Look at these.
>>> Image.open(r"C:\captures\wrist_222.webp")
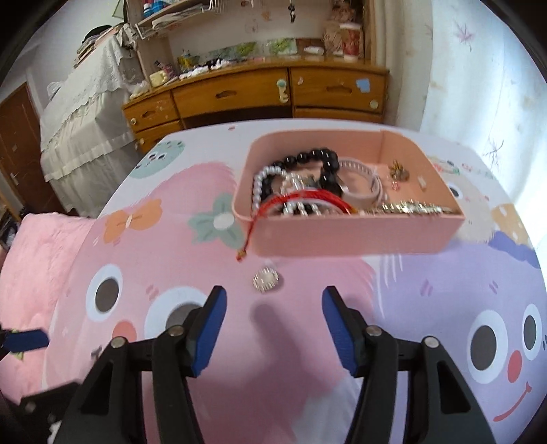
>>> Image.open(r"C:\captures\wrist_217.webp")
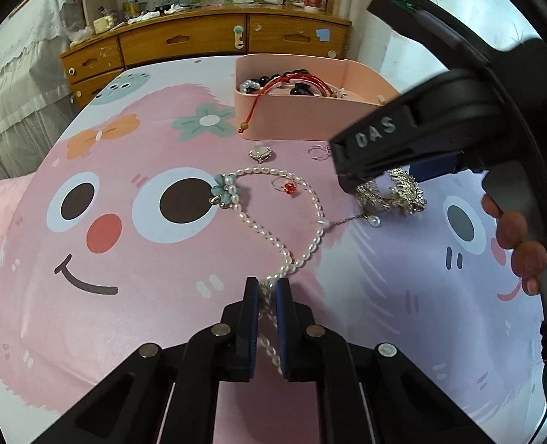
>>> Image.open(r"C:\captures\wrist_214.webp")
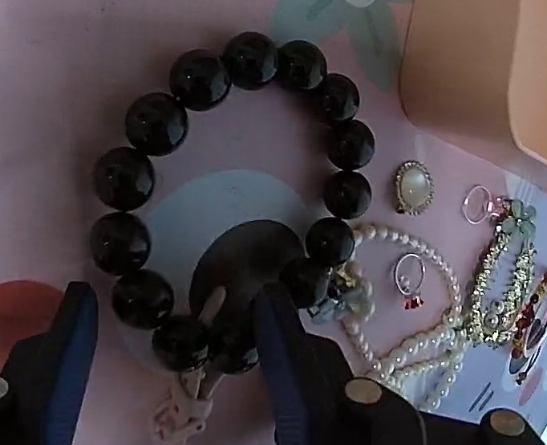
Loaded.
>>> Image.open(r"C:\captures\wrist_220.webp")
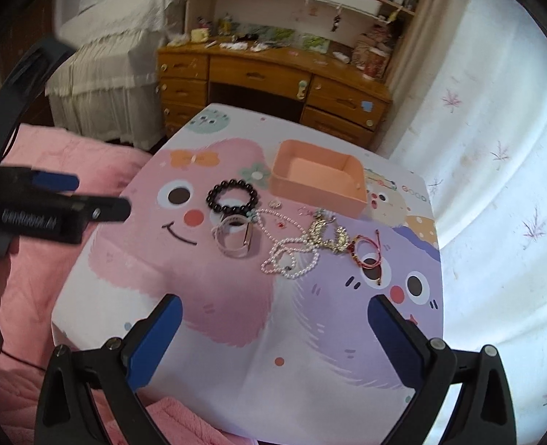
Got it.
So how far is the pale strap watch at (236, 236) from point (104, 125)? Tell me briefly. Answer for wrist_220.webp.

It comes to 159.2 centimeters.

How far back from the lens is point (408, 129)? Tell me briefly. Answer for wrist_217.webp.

It's about 6.8 centimeters away.

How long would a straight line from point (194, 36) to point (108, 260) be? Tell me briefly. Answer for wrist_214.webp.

6.1 centimeters or so.

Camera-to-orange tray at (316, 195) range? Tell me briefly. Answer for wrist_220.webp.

About 37.7 centimeters from the camera.

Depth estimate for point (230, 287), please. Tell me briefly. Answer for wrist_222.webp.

Point (230, 287) sits about 15.4 centimeters away.

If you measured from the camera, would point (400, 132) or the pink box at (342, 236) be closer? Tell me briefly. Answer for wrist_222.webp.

Looks like the pink box at (342, 236).

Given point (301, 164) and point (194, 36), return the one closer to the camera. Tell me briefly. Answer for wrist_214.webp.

Point (194, 36) sits closer.

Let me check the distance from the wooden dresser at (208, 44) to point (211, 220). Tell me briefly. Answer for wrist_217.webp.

~79.1 centimeters

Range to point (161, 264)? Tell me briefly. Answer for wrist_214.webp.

Somewhere near 13.4 centimeters.

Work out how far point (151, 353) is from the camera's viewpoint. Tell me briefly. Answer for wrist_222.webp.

Roughly 6.4 centimeters from the viewpoint.

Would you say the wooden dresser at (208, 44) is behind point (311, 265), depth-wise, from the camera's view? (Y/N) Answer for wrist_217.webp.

Y.

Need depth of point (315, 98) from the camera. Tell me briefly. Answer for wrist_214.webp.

I'd estimate 14.2 centimeters.

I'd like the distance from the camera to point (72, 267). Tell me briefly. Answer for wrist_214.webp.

That's 12.1 centimeters.

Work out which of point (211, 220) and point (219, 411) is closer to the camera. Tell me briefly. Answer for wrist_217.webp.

Point (219, 411) is in front.

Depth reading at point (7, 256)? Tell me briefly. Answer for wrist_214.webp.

It's about 11.0 centimeters away.

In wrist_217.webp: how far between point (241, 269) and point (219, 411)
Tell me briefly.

That's roughly 8.5 centimeters.

